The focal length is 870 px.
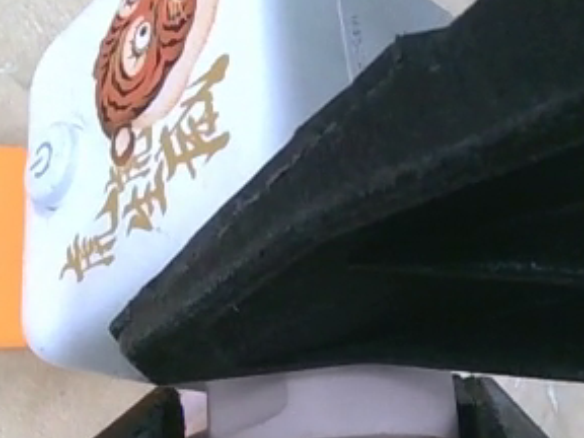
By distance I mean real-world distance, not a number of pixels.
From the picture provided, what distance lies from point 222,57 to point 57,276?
37 millimetres

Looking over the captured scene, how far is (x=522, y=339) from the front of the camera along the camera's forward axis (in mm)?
99

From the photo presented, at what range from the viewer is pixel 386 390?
0.371 ft

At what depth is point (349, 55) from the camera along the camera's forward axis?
4.38 inches

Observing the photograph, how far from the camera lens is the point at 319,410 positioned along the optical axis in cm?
11.1

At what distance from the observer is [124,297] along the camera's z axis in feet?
0.35

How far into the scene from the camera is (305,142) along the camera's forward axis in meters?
0.08

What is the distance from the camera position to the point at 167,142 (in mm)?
108

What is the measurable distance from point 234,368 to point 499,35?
59 mm

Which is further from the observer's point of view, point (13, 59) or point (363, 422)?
point (13, 59)

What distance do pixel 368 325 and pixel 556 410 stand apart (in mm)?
217

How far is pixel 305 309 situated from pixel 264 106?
0.02 m

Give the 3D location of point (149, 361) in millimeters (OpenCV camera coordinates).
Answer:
(-16, 17, 103)

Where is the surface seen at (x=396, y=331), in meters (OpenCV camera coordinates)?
(0.012, 0.013, 0.101)

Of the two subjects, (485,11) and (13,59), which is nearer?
(485,11)

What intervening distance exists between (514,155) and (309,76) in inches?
1.81

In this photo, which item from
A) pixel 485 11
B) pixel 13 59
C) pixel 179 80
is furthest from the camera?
pixel 13 59

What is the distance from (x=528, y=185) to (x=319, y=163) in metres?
0.02

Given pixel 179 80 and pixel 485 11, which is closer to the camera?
pixel 485 11

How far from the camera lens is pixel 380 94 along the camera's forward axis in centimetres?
7.1

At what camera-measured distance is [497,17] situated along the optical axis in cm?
6.1

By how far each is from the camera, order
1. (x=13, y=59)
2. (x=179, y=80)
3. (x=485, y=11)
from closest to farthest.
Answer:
(x=485, y=11) < (x=179, y=80) < (x=13, y=59)

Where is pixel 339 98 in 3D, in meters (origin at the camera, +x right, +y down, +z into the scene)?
(0.004, -0.010, 0.076)
